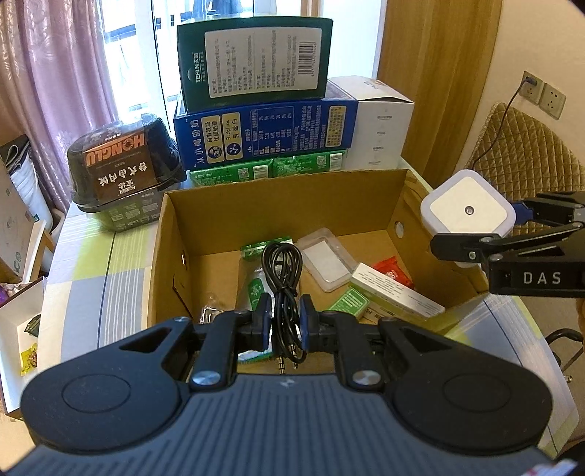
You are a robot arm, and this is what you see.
the cardboard box near column 166, row 256 camera distance	0.266 m.
measured distance the cardboard box near column 166, row 256 to the spot at column 411, row 294	0.274 m.
depth order the spot at column 160, row 44 vs the small white carton near column 397, row 293 - farther	The spot at column 160, row 44.
estimated depth of the spot at column 64, row 246	0.395 m.
estimated depth of the spot at column 165, row 16	1.158 m.
the spot at column 411, row 294 observed depth	0.288 m.
